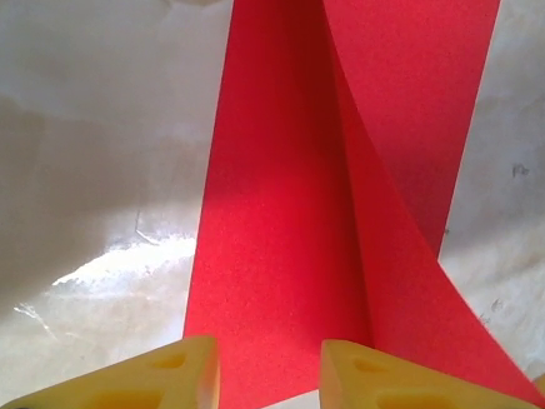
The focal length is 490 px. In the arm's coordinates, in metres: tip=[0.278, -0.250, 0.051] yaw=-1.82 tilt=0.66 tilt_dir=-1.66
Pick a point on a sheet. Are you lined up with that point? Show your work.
Sheet: at (400, 41)
Going straight down, the gripper lands at: (179, 277)
Error right in the picture ≈ 0.072 m
Error up in the picture ≈ 0.053 m
Picture right, in the arm's axes = (cos(yaw), sin(yaw)) = (cos(-1.82), sin(-1.82)) = (-0.247, -0.969)
Picture up, in the arm's axes = (-sin(yaw), cos(yaw)) = (0.969, -0.247)
Move = error right × picture right + error up × picture up = 0.072 × (-0.247, -0.969) + 0.053 × (0.969, -0.247) = (0.034, -0.083) m
Goal = tip + move = (0.278, -0.250) + (0.034, -0.083) = (0.312, -0.333) m
Distance to move = √(0.034² + (-0.083)²) = 0.090 m
Lined up (within 0.02 m)? 0.090 ≥ 0.02, so no
